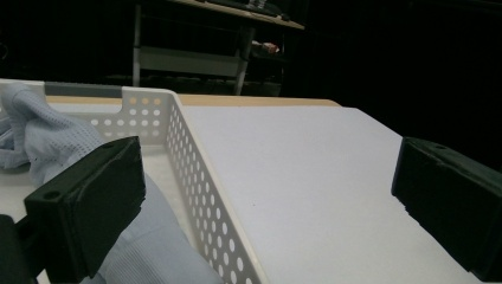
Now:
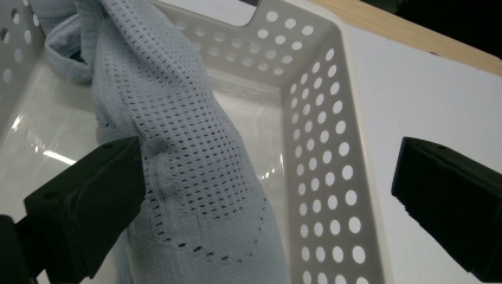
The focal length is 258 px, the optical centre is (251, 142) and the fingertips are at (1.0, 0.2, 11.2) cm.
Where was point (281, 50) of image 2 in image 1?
[149, 118]
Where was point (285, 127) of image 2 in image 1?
[172, 164]
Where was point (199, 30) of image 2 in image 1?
[93, 121]
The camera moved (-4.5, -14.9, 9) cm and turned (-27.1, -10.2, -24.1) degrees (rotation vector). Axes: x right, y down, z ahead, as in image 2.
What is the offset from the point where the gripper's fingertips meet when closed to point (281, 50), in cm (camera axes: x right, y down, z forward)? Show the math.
In image 1: (149, 118)
Lens distortion: small
Corrected for the turn = (149, 118) rotated by (27.1, 10.2, 24.1) degrees = (233, -53)
Disparity in y = -53 − 50 = -103 px
Pixels from centre = -53 − 142 = -195 px
Depth = (focal length × move down − pixels from centre × move ahead) / disparity = (258 × (-14.9) − (-195) × 9) / (-103) = (-3844.2 − (-1755)) / (-103) = -2089.2 / (-103) = 20.3 cm
Right of the camera = (x − centre x) × depth / focal length = (281 − 251) × 20.3 / 258 = 2.4 cm
Down from the camera = (y − centre y) × depth / focal length = (50 − 142) × 20.3 / 258 = -7.2 cm
Offset = (right, down, depth) − fingertips = (2.4, -7.2, 20.3) − (1.0, 0.2, 11.2) = (1.4, -7.4, 9.1) cm
Is that point where the fingertips would close? no
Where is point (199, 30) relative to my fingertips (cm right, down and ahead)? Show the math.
In image 1: (93, 121)
Lens distortion: small
Corrected for the turn = (93, 121) rotated by (27.1, 10.2, 24.1) degrees = (175, -73)
Disparity in y = -73 − 30 = -103 px
Pixels from centre = -73 − 142 = -215 px
Depth = (focal length × move down − pixels from centre × move ahead) / disparity = (258 × (-14.9) − (-215) × 9) / (-103) = (-3844.2 − (-1935)) / (-103) = -1909.2 / (-103) = 18.5 cm
Right of the camera = (x − centre x) × depth / focal length = (199 − 251) × 18.5 / 258 = -3.7 cm
Down from the camera = (y − centre y) × depth / focal length = (30 − 142) × 18.5 / 258 = -8.0 cm
Offset = (right, down, depth) − fingertips = (-3.7, -8.0, 18.5) − (1.0, 0.2, 11.2) = (-4.7, -8.2, 7.3) cm
Is that point where the fingertips would close? no
